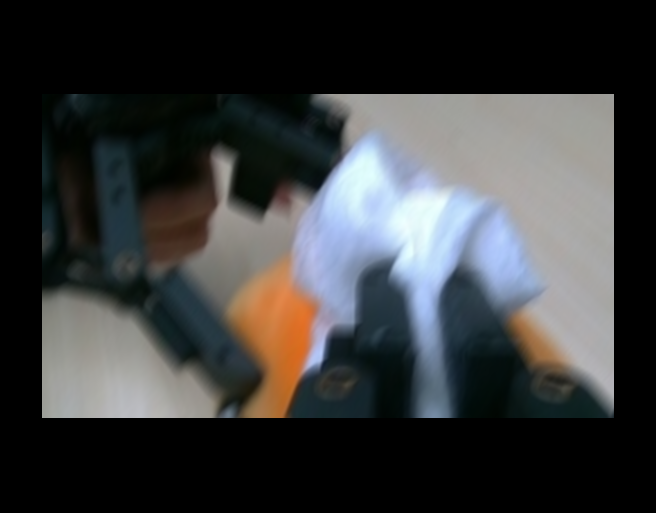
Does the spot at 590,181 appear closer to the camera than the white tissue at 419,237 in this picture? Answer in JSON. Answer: {"result": false}
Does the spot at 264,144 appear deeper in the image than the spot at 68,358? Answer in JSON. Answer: {"result": false}
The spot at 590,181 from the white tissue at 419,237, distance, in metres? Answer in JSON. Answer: {"result_m": 0.321}
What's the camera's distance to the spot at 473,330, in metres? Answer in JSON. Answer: {"result_m": 0.074}
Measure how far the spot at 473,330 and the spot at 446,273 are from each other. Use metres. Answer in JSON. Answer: {"result_m": 0.018}
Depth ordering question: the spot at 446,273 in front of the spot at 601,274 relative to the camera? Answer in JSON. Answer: {"result": true}
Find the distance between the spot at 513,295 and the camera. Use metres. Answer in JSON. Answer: {"result_m": 0.109}
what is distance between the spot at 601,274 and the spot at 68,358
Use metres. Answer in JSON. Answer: {"result_m": 0.309}
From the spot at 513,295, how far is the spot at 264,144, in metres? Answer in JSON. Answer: {"result_m": 0.106}
